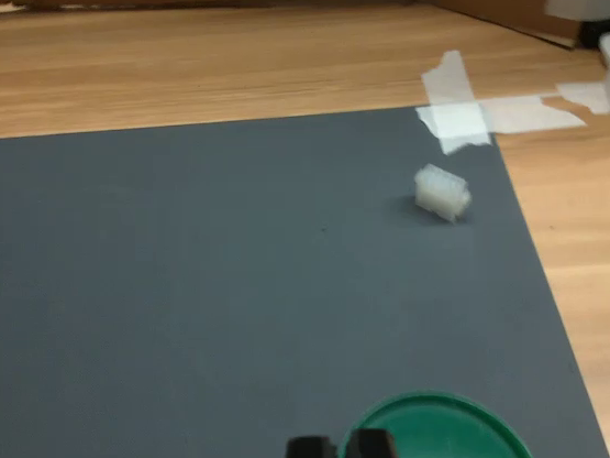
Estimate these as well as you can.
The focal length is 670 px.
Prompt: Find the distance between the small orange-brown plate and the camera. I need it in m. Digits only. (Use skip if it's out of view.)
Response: skip

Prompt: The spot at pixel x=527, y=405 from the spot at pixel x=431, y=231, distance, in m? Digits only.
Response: 0.106

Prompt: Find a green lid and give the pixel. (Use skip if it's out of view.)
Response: x=454, y=446

